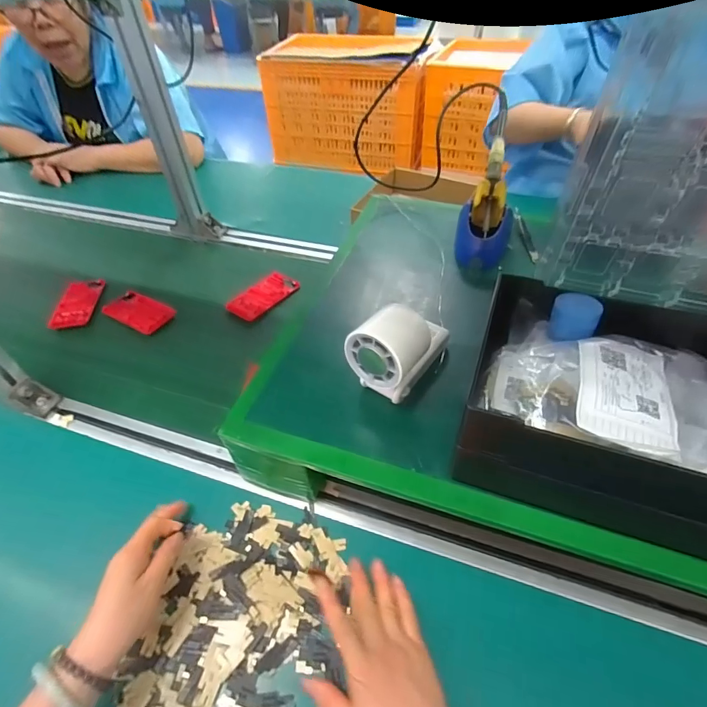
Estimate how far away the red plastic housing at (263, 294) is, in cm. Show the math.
Edge pixels: (234, 316), (289, 276)
Real size: about 11.4 cm
Size in the image = sqrt((289 - 234)^2 + (316 - 276)^2) = 68 px
Focal length: about 420 px
Distance = focal length * real size / size in the image = 420 * 11.4 / 68 = 70.4 cm
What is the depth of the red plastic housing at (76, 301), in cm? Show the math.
Edge pixels: (47, 327), (104, 281)
Real size: about 12.4 cm
Size in the image = sqrt((104 - 47)^2 + (327 - 281)^2) = 73 px
Distance = focal length * real size / size in the image = 420 * 12.4 / 73 = 71.3 cm
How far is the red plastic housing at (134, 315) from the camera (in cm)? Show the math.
Edge pixels: (101, 310), (176, 313)
Real size: about 12.2 cm
Size in the image = sqrt((176 - 101)^2 + (313 - 310)^2) = 75 px
Distance = focal length * real size / size in the image = 420 * 12.2 / 75 = 68.3 cm
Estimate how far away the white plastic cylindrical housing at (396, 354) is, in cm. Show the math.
Edge pixels: (423, 317), (360, 385)
Real size: about 9.3 cm
Size in the image = sqrt((423 - 360)^2 + (385 - 317)^2) = 93 px
Distance = focal length * real size / size in the image = 420 * 9.3 / 93 = 42.0 cm
